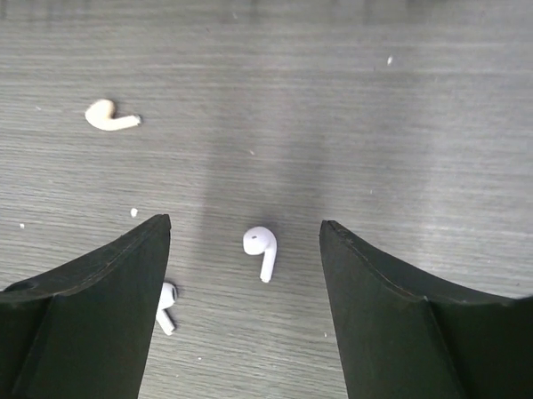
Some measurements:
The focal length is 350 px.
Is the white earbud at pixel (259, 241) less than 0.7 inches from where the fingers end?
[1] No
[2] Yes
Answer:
1
